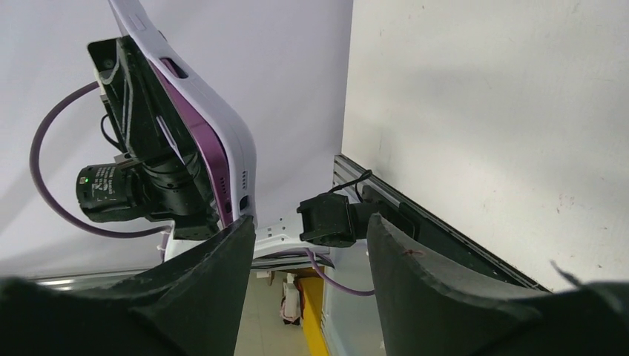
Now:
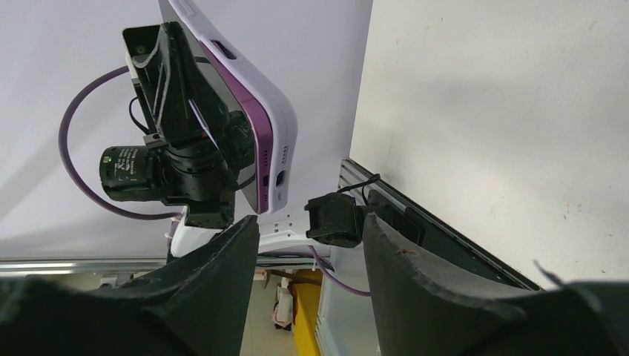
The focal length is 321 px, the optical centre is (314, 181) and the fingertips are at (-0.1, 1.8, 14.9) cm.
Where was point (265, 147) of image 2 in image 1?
[221, 175]
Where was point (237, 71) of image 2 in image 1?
[187, 92]
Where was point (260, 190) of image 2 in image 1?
[224, 217]
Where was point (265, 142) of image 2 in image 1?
[220, 169]
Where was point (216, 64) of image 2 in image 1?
[166, 84]
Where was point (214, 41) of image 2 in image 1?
[165, 58]
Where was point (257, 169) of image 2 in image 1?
[216, 197]
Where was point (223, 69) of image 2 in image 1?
[173, 90]
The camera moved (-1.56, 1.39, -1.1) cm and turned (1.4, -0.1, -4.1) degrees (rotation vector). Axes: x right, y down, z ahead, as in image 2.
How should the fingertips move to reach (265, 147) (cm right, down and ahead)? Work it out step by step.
Match in image 1: (221, 175)
Lens distortion: small
Corrected for the turn = (221, 175) rotated by (-1.4, 0.1, 4.1) degrees = (222, 176)
Shift in x = 222 - 265 = -43 px
Pixels from centre = 222 - 314 = -92 px
Depth = (focal length * move right - pixels from centre * move ahead) / shift = (321 * (-1.56) - (-92) * (-1.1)) / (-43) = (-500.76 - 101.2) / (-43) = -601.96 / (-43) = 14.0 cm
Right of the camera = (x - centre x) * depth / focal length = (265 - 314) * 14.0 / 321 = -2.1 cm
Down from the camera = (y - centre y) * depth / focal length = (147 - 181) * 14.0 / 321 = -1.5 cm
From the fingertips = (right, down, depth) - fingertips = (-2.1, -1.5, 14.0) - (-0.1, 1.8, 14.9) = (-2.0, -3.3, -0.9) cm
Is that point where the fingertips would close? no
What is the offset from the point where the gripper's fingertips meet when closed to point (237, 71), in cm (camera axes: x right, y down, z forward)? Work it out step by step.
Match in image 1: (187, 92)
Lens distortion: small
Corrected for the turn = (187, 92) rotated by (-1.4, 0.1, 4.1) degrees = (195, 92)
Shift in x = 195 - 237 = -42 px
Pixels from centre = 195 - 314 = -119 px
Depth = (focal length * move right - pixels from centre * move ahead) / shift = (321 * (-1.56) - (-119) * (-1.1)) / (-42) = (-500.76 - 130.9) / (-42) = -631.66 / (-42) = 15.0 cm
Right of the camera = (x - centre x) * depth / focal length = (237 - 314) * 15.0 / 321 = -3.6 cm
Down from the camera = (y - centre y) * depth / focal length = (71 - 181) * 15.0 / 321 = -5.1 cm
From the fingertips = (right, down, depth) - fingertips = (-3.6, -5.1, 15.0) - (-0.1, 1.8, 14.9) = (-3.5, -6.9, 0.1) cm
Is that point where the fingertips would close? no
